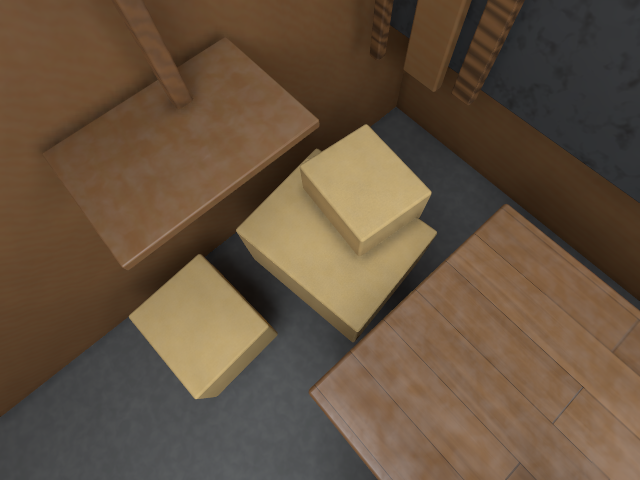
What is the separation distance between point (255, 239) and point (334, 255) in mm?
313

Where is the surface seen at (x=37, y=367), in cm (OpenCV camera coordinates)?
(-127.2, 57.4, 165.4)

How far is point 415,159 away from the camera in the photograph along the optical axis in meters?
2.154

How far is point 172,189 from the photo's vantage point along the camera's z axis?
89.8cm

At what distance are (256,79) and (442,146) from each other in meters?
1.477

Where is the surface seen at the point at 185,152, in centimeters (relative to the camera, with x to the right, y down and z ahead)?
(-34.3, -22.3, 93.6)

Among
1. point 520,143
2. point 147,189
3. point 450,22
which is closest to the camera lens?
point 147,189

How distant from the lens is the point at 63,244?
1.250 metres

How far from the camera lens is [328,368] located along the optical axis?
1.754 metres

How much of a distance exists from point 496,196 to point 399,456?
1548 mm

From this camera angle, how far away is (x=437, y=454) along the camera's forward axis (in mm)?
984

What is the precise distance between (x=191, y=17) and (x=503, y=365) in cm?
130.4

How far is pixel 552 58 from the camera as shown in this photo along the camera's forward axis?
3.673ft

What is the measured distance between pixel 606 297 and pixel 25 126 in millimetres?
1671

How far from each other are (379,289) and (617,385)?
725mm

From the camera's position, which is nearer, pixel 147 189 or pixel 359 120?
pixel 147 189

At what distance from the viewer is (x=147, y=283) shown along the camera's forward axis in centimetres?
178.4

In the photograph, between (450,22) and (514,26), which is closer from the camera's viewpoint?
(514,26)

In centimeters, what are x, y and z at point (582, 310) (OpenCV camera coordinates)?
(78.9, 21.2, 110.4)

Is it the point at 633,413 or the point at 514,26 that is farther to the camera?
the point at 514,26

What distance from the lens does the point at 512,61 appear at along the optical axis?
122.6 cm

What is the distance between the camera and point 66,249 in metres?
1.275

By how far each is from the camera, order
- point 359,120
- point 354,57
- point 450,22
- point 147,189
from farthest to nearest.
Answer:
point 359,120 → point 354,57 → point 450,22 → point 147,189
